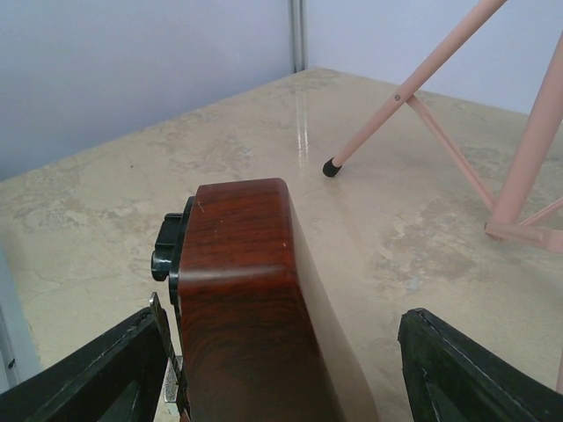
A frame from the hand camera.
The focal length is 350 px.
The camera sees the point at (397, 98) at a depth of 312 millimetres.
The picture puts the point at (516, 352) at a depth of 249 millimetres.
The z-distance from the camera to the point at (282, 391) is 78 millimetres.
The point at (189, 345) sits 73 millimetres from the camera.
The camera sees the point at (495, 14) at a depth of 523 millimetres.
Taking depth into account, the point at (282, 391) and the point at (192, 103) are 714 millimetres apart.
